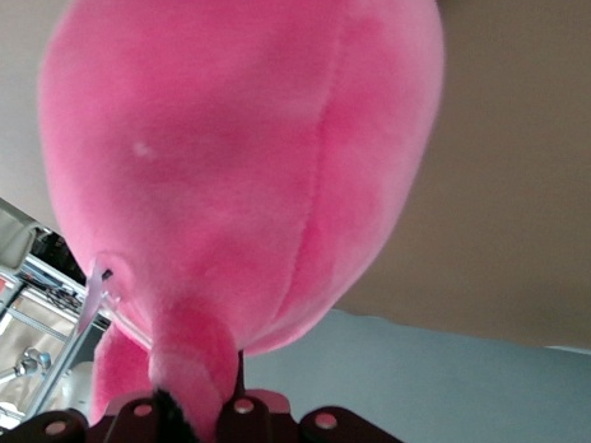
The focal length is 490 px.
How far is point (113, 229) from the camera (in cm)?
14.0
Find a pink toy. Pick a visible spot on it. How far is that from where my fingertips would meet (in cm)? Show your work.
Where the fingertips would meet: at (205, 367), depth ≈ 16.4 cm
Pink toy: at (241, 70), depth ≈ 14.9 cm
Forward = object depth − fingertip depth = 14.9 − 16.4 = -1.5 cm
Right of the fingertips ≈ 1.2 cm
Down from the fingertips ≈ -9.5 cm
Total distance = √(forward² + right² + down²) = √((-1.5)² + 1.2² + (-9.5)²) = 9.7 cm
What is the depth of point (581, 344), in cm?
68.4
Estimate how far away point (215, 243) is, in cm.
13.6
